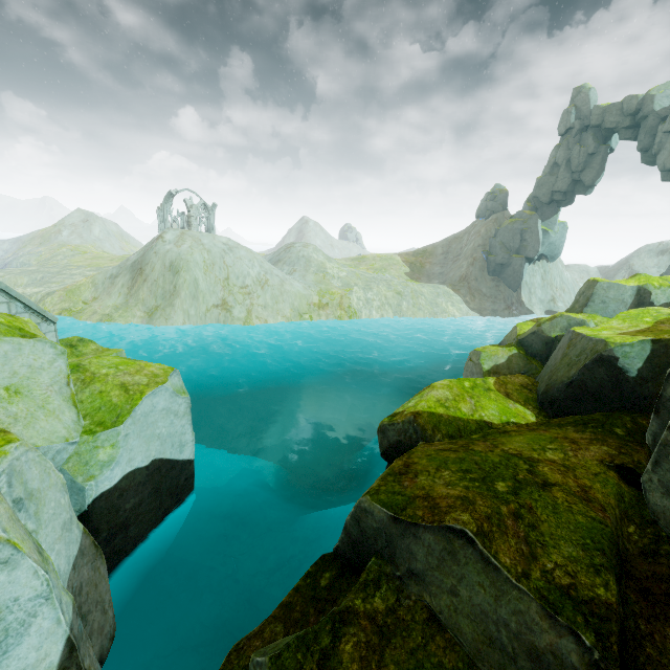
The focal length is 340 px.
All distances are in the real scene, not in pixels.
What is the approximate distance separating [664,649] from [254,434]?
25473mm

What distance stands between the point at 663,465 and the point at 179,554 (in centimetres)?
1364

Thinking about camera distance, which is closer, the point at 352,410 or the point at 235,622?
the point at 235,622

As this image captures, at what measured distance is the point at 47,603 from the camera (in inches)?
160

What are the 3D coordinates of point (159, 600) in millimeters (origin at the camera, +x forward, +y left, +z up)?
(10234, 5357, -8108)

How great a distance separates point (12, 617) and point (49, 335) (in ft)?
32.3

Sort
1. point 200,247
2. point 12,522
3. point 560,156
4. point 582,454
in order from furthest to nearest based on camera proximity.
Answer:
point 560,156
point 200,247
point 582,454
point 12,522

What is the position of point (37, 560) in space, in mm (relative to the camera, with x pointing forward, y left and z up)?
(3988, 3546, -2686)

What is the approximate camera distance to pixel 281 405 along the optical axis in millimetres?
29516

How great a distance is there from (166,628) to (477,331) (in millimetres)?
42692

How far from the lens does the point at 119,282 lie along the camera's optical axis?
34156mm

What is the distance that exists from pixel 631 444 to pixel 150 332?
33.5 meters

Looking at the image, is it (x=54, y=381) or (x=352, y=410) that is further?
(x=352, y=410)

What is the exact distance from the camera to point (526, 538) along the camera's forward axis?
4.59 metres

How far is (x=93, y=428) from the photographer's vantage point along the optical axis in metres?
8.25

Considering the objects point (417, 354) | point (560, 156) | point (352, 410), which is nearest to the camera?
point (352, 410)

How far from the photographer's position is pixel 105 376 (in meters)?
9.33

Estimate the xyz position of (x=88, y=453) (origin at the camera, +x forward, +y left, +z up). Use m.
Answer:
(7.87, 5.79, -2.79)

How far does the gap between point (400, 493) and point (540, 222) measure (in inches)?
2209

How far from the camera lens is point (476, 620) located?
14.1 ft

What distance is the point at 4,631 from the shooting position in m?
3.70

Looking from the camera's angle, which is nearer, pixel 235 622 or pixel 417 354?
pixel 235 622

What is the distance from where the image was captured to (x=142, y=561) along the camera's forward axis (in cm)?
1007
